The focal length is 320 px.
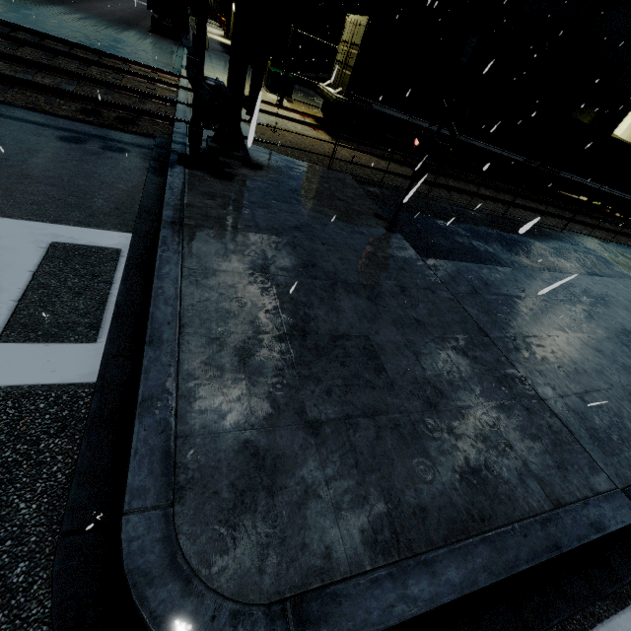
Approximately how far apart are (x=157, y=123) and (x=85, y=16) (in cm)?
1936

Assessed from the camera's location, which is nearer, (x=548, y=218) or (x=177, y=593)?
(x=177, y=593)

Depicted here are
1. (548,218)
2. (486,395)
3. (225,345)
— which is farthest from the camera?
(548,218)

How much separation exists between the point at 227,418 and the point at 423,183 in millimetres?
12513

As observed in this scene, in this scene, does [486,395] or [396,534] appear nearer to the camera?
[396,534]

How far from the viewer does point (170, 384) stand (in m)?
3.05

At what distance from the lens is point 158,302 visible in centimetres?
377

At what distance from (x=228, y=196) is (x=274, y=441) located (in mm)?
5239

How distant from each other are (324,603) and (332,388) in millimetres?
1860

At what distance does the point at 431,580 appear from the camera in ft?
8.23

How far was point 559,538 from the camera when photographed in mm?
3111

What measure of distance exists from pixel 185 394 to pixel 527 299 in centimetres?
762

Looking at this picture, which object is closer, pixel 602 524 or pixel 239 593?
pixel 239 593

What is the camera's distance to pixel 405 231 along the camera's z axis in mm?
9172

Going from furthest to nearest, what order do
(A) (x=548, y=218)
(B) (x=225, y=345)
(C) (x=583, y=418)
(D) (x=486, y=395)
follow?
(A) (x=548, y=218)
(C) (x=583, y=418)
(D) (x=486, y=395)
(B) (x=225, y=345)

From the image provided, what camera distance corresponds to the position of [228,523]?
2.39 metres

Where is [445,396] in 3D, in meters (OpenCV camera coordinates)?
(1.69, 1.06, 4.12)

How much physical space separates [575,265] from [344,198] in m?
10.1

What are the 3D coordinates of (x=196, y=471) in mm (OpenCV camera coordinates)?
(-973, 1280, 2584)

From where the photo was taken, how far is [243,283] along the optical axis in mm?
4559

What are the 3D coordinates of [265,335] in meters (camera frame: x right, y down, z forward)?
(-0.62, 0.25, 3.94)

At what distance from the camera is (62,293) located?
12.5 feet

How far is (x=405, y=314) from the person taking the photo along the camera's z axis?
5289mm
